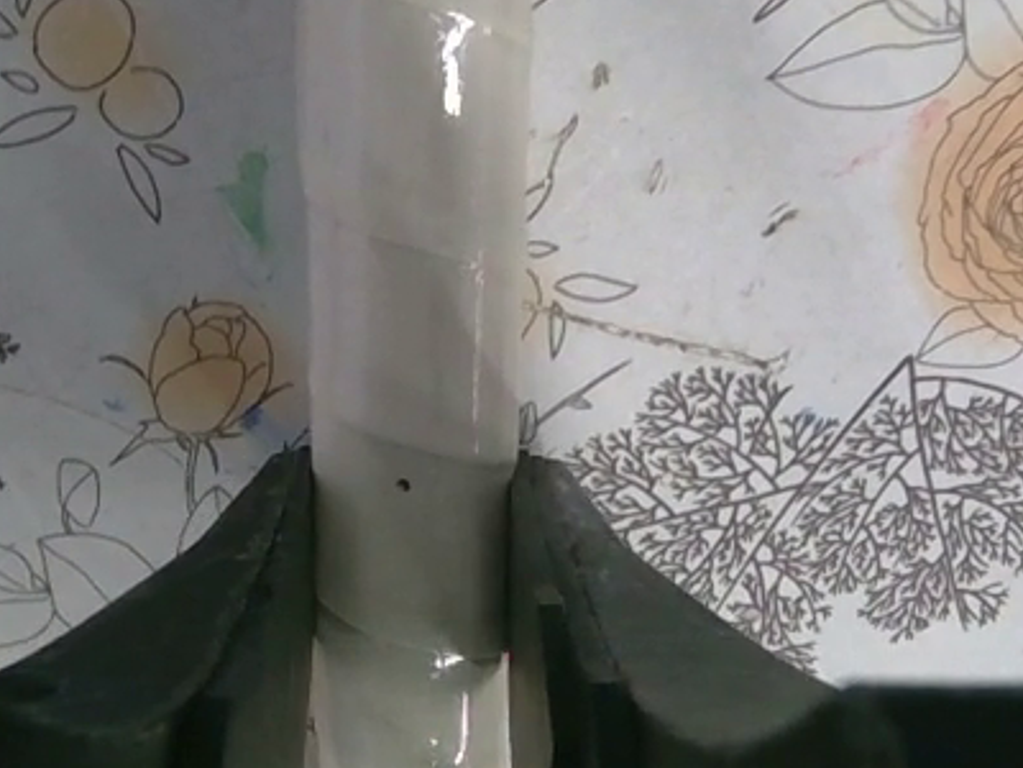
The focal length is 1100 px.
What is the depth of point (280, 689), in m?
0.088
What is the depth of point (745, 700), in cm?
7.0
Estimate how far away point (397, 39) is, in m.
0.119
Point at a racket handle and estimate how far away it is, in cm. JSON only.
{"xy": [418, 234], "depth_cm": 12.3}
